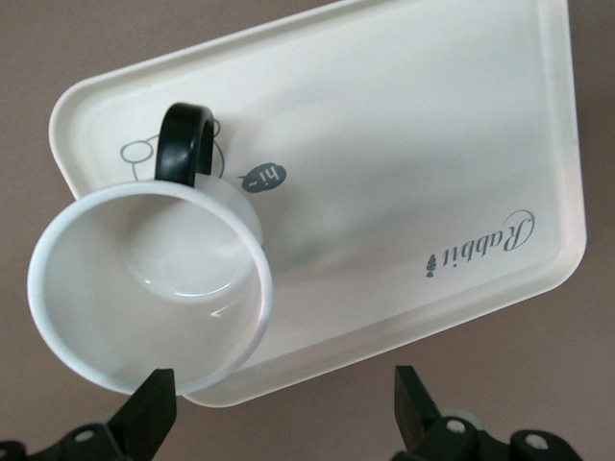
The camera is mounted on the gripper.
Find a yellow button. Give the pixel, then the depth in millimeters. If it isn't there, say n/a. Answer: n/a
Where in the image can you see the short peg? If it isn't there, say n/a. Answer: n/a
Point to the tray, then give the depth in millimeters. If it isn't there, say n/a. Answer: (x=412, y=144), 239 millimeters
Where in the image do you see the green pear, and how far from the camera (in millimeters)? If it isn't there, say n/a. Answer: n/a
